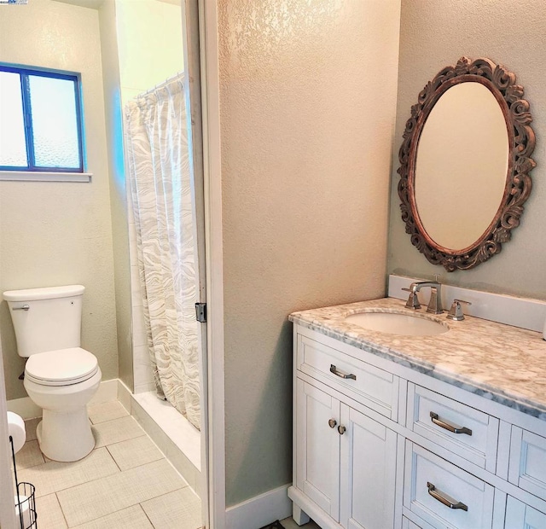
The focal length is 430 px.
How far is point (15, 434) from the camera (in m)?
1.500
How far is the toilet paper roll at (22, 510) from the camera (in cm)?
165.4
